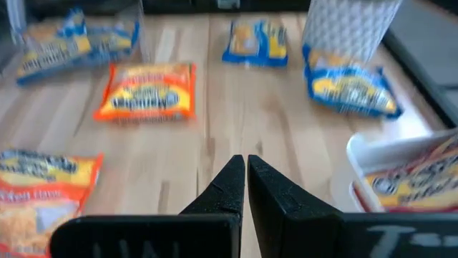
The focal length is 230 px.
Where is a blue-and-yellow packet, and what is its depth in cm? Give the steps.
Pixel: (256, 47)
Opposite edges: (230, 39), (285, 46)
Span in pixels = √((285 - 230)² + (46 - 39)²) = 55 px
Physical span ≈ 9.7 cm
Distance from the camera = focal length × physical span / span in pixels = 230 × 9.7 / 55 = 40.6 cm
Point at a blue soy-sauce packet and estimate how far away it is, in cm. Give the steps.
Pixel: (53, 54)
Opposite edges: (17, 78), (85, 28)
Span in pixels = √((85 - 17)² + (78 - 28)²) = 84 px
Physical span ≈ 13.5 cm
Distance from the camera = focal length × physical span / span in pixels = 230 × 13.5 / 84 = 37.0 cm
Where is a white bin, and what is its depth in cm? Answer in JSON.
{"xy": [347, 24], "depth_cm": 34.7}
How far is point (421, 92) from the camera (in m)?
0.380
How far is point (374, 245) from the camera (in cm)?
3.5
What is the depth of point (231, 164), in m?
0.093
